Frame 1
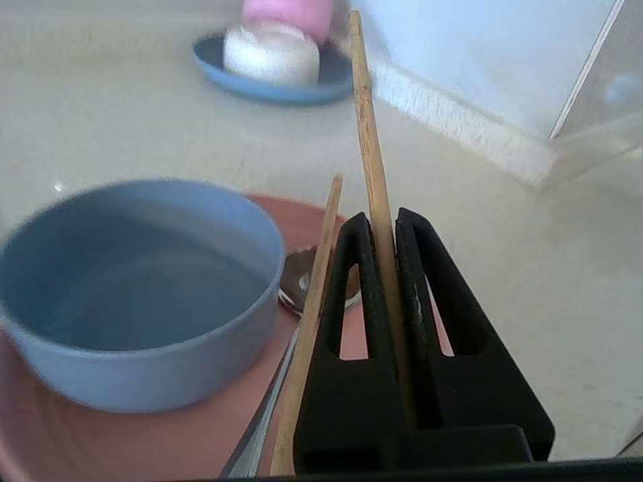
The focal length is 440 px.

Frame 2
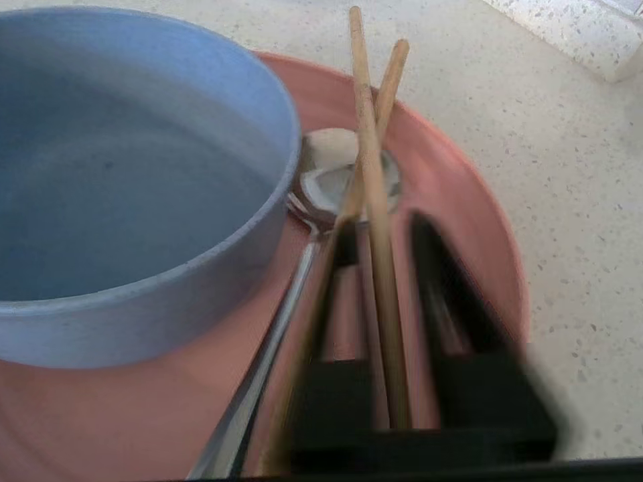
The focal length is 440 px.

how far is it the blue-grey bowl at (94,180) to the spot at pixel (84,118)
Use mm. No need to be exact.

23

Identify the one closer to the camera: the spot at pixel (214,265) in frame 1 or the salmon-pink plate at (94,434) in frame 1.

salmon-pink plate at (94,434) in frame 1

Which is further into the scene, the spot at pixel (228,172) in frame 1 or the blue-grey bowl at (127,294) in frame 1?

spot at pixel (228,172) in frame 1

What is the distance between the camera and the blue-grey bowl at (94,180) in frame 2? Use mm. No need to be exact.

176

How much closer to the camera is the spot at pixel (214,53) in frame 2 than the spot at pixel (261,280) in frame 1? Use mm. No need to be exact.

81

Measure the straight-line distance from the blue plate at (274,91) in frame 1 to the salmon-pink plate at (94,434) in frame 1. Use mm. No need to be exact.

363

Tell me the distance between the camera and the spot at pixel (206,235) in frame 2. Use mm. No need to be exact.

175

